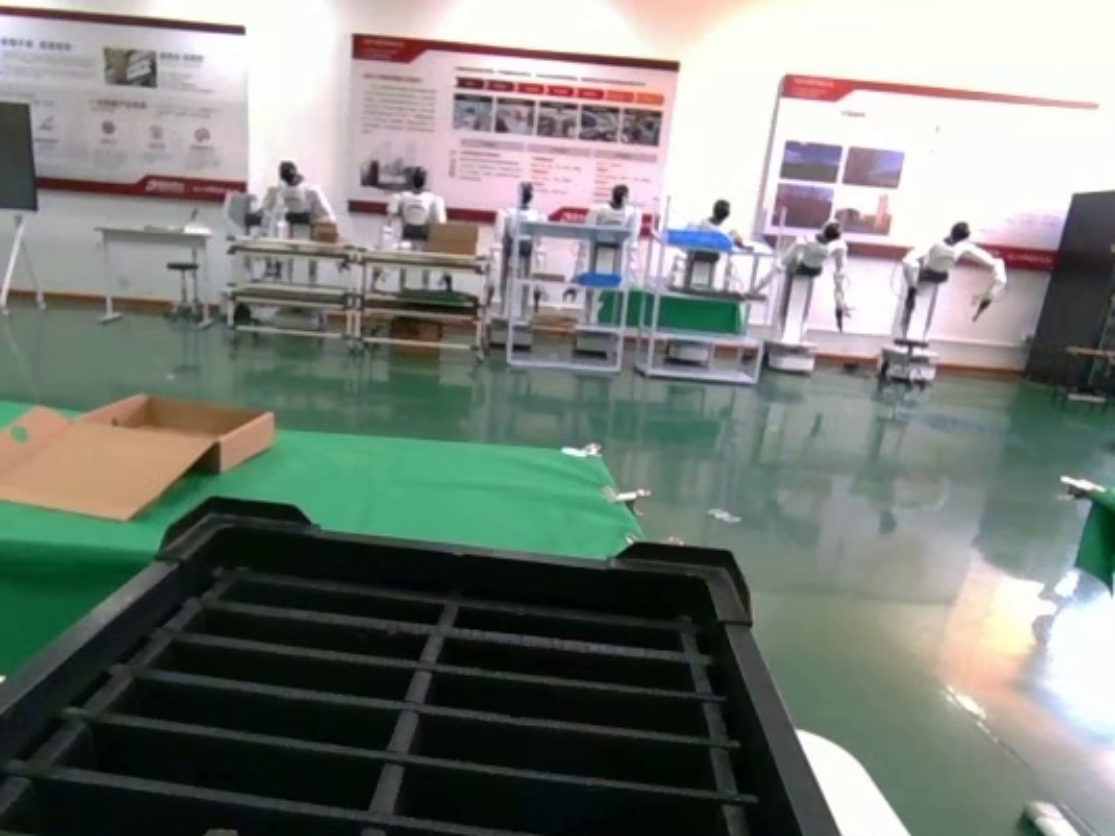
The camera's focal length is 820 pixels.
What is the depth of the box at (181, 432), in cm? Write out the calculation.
True size ~ 28.1 cm
Edge pixels: (80, 419), (270, 445)
Size in the image = sqrt((270 - 80)**2 + (445 - 419)**2) = 192 px
Depth = focal length * true size / size in the image = 820 * 28.1 / 192 = 120.0 cm
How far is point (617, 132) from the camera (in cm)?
726.6
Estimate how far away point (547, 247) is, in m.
6.757
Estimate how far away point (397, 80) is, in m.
7.116
